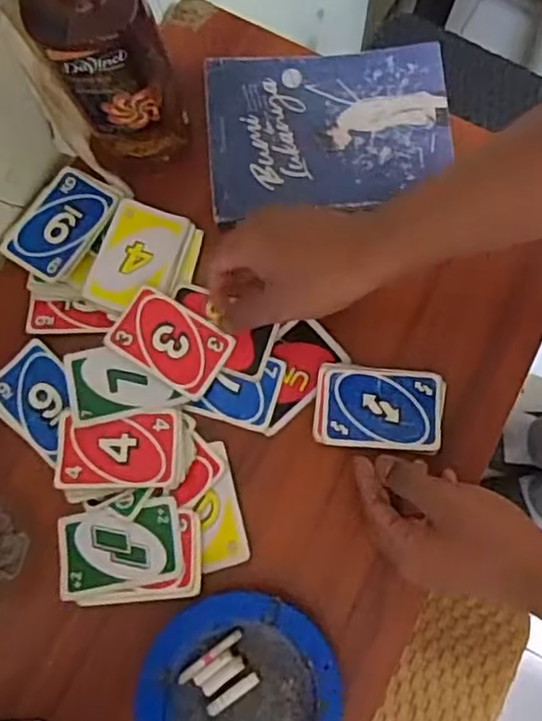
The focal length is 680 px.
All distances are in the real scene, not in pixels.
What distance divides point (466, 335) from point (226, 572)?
252 mm

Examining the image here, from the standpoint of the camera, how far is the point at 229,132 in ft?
1.73

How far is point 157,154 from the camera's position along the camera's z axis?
535mm

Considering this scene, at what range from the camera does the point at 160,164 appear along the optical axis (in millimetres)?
538

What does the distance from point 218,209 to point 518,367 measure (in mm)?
261

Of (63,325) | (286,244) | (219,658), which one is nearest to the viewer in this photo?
(286,244)

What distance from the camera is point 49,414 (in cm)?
52.3

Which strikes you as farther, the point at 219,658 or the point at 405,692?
the point at 405,692

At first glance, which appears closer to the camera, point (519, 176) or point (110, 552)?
point (519, 176)

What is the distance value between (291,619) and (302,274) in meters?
0.23

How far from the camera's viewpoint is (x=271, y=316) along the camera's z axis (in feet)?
1.43

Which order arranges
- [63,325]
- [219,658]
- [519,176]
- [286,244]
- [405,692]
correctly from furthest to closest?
[405,692] → [63,325] → [219,658] → [286,244] → [519,176]

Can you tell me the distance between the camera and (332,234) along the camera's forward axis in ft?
1.36

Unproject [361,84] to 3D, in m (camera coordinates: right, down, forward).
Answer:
(0.074, -0.225, 0.528)

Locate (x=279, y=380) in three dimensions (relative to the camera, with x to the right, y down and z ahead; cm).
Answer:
(0.7, 1.4, 51.4)

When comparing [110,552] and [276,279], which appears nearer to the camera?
[276,279]

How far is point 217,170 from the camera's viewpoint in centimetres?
52.6

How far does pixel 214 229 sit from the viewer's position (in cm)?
52.9

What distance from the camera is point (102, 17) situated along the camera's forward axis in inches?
14.89

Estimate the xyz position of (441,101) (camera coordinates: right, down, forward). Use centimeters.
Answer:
(13.7, -20.9, 51.7)

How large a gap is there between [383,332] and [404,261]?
16.6 centimetres

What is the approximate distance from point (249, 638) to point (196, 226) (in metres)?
0.30

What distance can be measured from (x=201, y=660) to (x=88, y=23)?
0.41 metres
